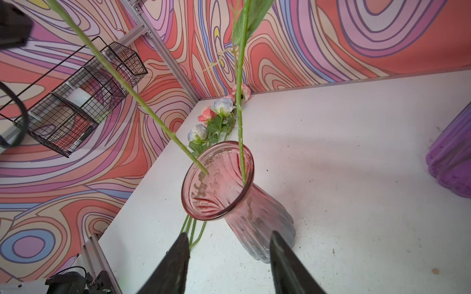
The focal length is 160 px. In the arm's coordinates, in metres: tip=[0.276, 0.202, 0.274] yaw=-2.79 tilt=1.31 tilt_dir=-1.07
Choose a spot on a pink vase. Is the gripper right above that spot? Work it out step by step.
Pink vase: at (216, 196)
Spot straight below the gripper: below the image
Error right in the image ≈ -0.056 m
Error up in the image ≈ 0.085 m
Image right, in the arm's axes = (cos(yaw), sin(yaw)) = (cos(-2.79), sin(-2.79)) = (-0.939, -0.344)
Image up, in the arm's axes = (-sin(yaw), cos(yaw)) = (0.344, -0.939)
Move = error right × image right + error up × image up = -0.056 × (-0.939, -0.344) + 0.085 × (0.344, -0.939) = (0.082, -0.061) m
Target = tip + move = (0.276, 0.202) + (0.082, -0.061) = (0.358, 0.141) m
Distance to move = √(0.082² + (-0.061)²) = 0.102 m
Lined up (within 0.02 m)? 0.102 ≥ 0.02, so no
